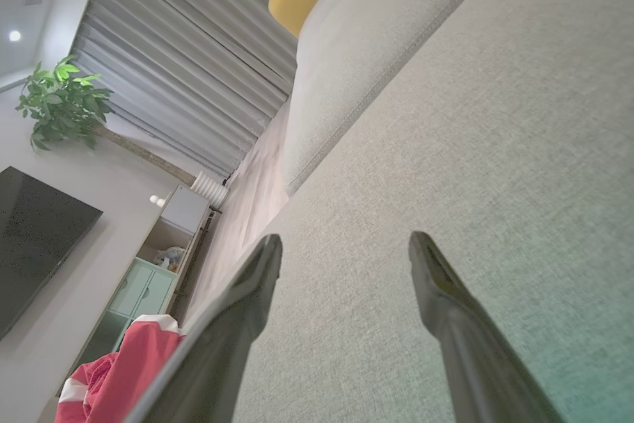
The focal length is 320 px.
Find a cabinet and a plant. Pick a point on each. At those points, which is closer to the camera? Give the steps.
Cabinet: pixel (149, 282), depth ≈ 221.0 cm
Plant: pixel (61, 99), depth ≈ 265.3 cm
Depths: 221.0 < 265.3
Closer: cabinet
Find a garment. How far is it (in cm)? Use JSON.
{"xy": [117, 371], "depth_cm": 38.5}
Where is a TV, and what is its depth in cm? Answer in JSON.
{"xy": [1, 250], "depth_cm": 192.9}
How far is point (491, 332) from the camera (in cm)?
6.7
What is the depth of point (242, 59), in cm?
335.0
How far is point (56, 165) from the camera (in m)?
2.668
